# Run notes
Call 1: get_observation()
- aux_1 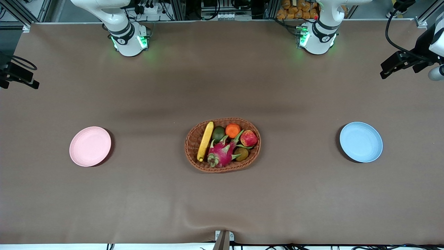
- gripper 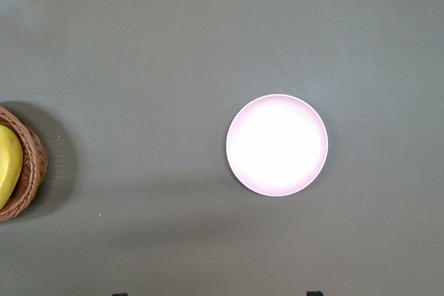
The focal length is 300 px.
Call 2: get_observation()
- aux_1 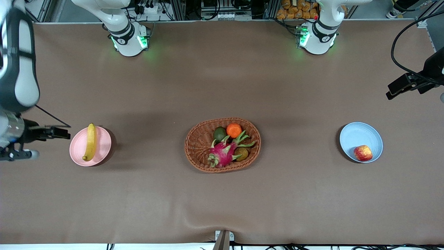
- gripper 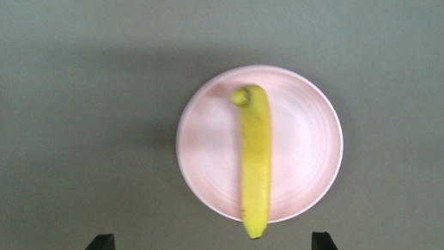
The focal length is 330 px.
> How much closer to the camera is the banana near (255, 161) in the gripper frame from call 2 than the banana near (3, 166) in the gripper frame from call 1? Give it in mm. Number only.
205
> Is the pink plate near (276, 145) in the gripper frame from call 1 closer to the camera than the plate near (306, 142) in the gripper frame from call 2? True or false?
false
